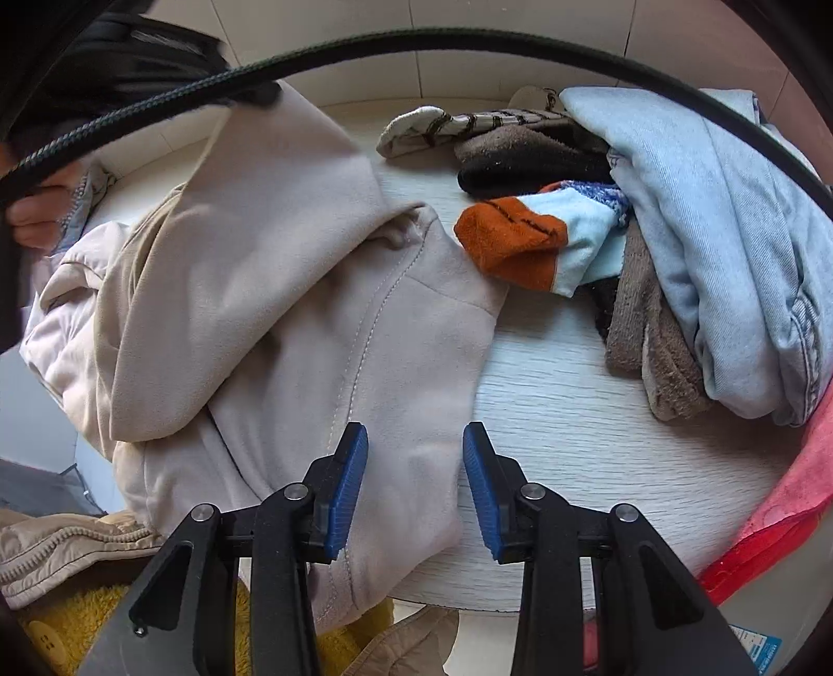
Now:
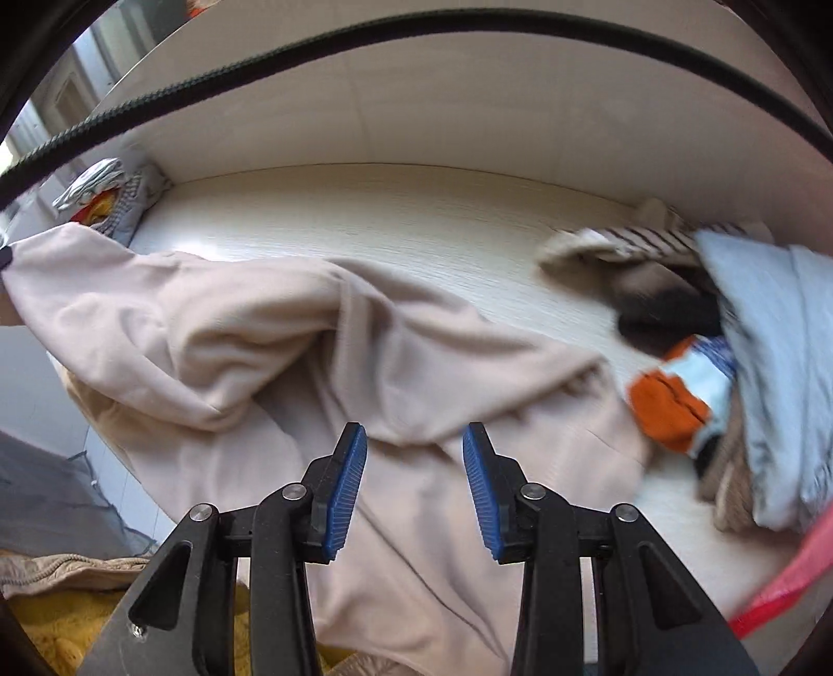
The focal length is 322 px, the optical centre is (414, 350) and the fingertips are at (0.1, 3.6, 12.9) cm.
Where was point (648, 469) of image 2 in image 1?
[501, 319]
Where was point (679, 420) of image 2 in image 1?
[515, 238]
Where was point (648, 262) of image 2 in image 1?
[501, 126]
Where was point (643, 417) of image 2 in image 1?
[473, 251]
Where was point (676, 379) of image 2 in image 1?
[512, 200]
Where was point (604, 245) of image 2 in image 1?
[437, 114]
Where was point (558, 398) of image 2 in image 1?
[378, 254]
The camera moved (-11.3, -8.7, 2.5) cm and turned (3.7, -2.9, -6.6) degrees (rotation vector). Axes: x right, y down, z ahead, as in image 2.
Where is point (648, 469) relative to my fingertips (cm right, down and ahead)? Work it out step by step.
In image 1: (501, 319)
Lens distortion: too large to triangulate
Depth ≈ 17.8 cm
Right of the camera ≈ 17.2 cm
Down from the camera ≈ 8.8 cm
From the fingertips = (right, down, depth) - fingertips = (17.2, 8.8, 17.8) - (0.1, 3.6, 12.9) = (17.1, 5.2, 4.9) cm
Would the fingertips close on that exact spot? no
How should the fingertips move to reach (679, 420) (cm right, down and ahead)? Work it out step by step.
In image 1: (515, 238)
Lens distortion: too large to triangulate
Depth ≈ 14.9 cm
Right of the camera ≈ 16.9 cm
Down from the camera ≈ 4.5 cm
From the fingertips = (right, down, depth) - fingertips = (16.9, 4.5, 14.9) - (0.1, 3.6, 12.9) = (16.8, 0.9, 2.0) cm
Would the fingertips close on that exact spot? no
